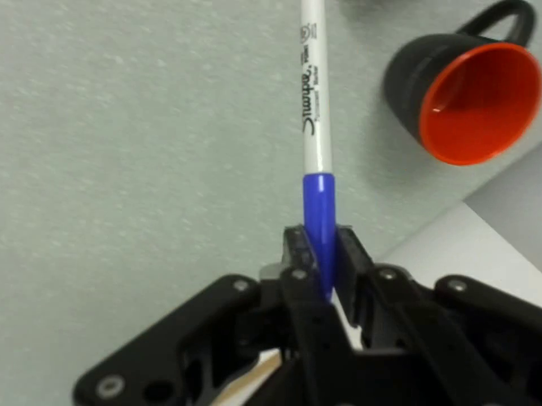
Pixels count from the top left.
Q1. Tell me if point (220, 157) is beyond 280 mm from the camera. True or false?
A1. true

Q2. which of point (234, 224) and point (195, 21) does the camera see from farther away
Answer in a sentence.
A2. Seen from the camera, of point (234, 224) and point (195, 21) the further one is point (234, 224).

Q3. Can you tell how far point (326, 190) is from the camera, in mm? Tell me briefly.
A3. The scene depth at point (326, 190) is 166 mm.

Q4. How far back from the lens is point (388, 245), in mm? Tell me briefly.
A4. The range from the camera to point (388, 245) is 478 mm.

